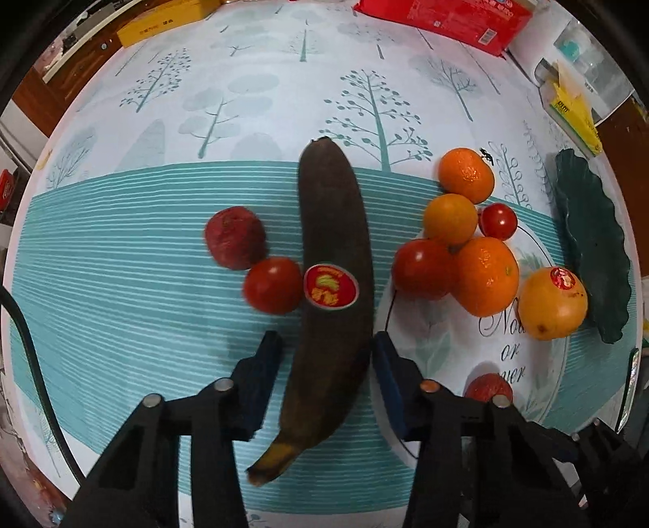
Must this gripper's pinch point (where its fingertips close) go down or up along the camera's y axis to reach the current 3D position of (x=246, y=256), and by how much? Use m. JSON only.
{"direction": "up", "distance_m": 0.044}

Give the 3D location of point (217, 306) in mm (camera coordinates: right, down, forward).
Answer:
(-57, 17, 126)

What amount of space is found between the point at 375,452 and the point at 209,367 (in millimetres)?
106

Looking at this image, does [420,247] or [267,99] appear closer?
[420,247]

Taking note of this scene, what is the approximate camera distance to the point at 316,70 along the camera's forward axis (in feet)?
0.55

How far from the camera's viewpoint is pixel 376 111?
0.527ft

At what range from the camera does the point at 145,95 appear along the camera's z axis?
154 millimetres

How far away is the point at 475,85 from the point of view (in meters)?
0.19

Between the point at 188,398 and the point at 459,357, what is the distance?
0.472ft

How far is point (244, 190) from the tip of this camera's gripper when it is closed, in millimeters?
98

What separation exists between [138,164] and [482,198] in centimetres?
24.5

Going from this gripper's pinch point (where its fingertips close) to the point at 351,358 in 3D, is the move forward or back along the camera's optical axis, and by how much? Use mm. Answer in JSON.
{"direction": "back", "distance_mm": 34}

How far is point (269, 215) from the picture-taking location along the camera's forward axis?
0.14 metres

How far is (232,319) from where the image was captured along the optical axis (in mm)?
125

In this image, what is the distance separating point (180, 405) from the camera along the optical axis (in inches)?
2.59

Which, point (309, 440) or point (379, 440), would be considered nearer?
point (309, 440)

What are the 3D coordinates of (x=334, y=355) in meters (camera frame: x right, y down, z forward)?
(0.005, 0.031, 0.095)

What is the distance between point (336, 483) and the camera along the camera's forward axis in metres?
0.11

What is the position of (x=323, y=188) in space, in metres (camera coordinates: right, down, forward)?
(0.000, -0.038, 0.104)

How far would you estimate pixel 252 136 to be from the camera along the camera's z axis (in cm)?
14.8

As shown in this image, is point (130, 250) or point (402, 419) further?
point (130, 250)

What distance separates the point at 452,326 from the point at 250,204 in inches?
5.54

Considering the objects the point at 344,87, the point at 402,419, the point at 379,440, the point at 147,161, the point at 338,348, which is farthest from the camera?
the point at 344,87

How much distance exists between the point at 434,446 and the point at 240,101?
23.0 cm

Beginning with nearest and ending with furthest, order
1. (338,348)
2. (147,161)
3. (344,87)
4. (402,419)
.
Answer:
1. (402,419)
2. (338,348)
3. (147,161)
4. (344,87)

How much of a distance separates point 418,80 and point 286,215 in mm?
199

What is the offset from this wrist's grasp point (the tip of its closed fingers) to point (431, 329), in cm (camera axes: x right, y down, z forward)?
(6.3, -0.4, 0.2)
